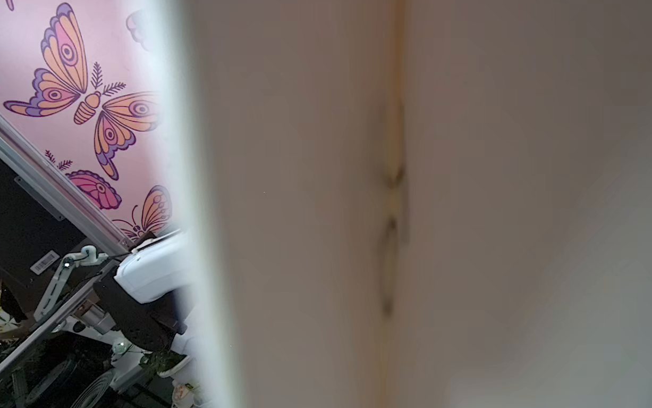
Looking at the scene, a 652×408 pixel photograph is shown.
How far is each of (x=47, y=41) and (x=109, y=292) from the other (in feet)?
1.49

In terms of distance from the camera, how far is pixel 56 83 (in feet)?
2.20

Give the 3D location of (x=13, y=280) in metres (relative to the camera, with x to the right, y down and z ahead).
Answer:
(-0.628, 0.145, 0.780)

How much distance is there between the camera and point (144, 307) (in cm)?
45.8

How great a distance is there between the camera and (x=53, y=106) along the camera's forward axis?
26.80 inches

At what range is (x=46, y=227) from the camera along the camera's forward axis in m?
0.82

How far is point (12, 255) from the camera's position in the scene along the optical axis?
0.78 meters

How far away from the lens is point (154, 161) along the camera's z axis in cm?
72.4

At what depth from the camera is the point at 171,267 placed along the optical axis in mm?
409

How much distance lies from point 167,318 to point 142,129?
37.7 cm

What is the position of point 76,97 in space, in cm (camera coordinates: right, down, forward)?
(-43.5, -17.4, 67.9)

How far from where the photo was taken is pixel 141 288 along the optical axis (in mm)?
432

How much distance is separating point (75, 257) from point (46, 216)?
10.4 centimetres

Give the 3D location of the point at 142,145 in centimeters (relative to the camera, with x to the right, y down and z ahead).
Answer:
(-34.1, -10.2, 71.3)

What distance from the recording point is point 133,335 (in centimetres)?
47.7

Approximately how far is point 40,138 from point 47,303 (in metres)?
0.34
